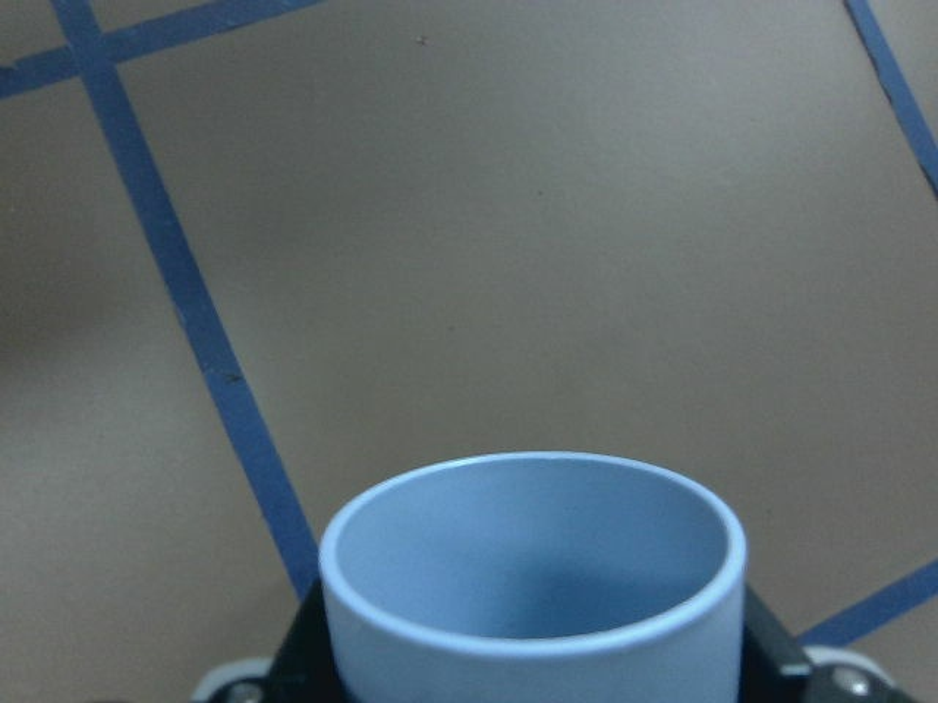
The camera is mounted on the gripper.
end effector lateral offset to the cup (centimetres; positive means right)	-0.1
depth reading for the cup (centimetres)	15.7
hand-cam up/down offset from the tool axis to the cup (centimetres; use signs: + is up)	0.6
